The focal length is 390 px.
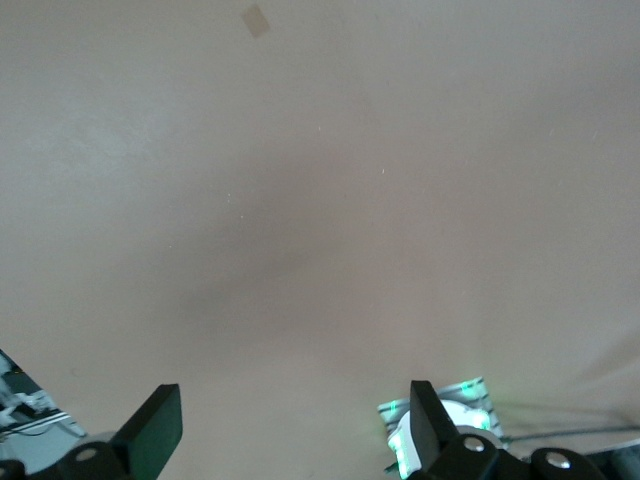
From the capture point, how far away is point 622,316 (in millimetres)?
603

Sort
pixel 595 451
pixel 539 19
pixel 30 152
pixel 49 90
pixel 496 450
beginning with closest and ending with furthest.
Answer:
pixel 496 450, pixel 539 19, pixel 49 90, pixel 30 152, pixel 595 451

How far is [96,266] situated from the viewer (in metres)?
0.616

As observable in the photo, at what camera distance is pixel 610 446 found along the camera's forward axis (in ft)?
2.397

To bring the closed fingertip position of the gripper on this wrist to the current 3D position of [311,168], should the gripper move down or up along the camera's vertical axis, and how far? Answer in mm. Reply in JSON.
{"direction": "up", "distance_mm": 165}

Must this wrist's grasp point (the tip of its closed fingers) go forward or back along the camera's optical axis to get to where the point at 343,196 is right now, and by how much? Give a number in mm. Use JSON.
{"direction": "forward", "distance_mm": 379}

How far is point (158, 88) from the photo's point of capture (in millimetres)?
494

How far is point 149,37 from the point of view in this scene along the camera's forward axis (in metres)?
0.468

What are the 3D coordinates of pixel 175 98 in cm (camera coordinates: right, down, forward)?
(-19.1, -18.8, 49.8)

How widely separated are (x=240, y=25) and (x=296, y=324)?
1.439 feet

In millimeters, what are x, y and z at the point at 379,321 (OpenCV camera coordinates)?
(92, 126, 633)

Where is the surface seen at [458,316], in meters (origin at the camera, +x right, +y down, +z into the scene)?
(0.217, 0.116, 0.621)

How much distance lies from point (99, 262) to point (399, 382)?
1.782ft

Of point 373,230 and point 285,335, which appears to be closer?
point 373,230

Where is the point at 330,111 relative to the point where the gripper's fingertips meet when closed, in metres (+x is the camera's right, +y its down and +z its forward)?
(0.020, -0.232, 0.330)

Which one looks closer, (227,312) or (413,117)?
(413,117)

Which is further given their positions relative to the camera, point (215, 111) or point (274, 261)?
point (274, 261)

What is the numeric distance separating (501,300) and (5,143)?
76.0cm

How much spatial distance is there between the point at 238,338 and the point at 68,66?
0.462 meters

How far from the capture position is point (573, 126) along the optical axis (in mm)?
486

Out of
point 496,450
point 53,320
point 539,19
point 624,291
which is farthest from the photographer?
point 53,320

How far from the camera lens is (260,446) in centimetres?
78.3

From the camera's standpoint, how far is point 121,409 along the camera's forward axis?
2.482 feet

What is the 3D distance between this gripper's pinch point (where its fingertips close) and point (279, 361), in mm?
540

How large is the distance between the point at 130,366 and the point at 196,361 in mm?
127

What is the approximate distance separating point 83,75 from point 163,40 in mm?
119

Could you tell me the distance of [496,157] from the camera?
20.00 inches
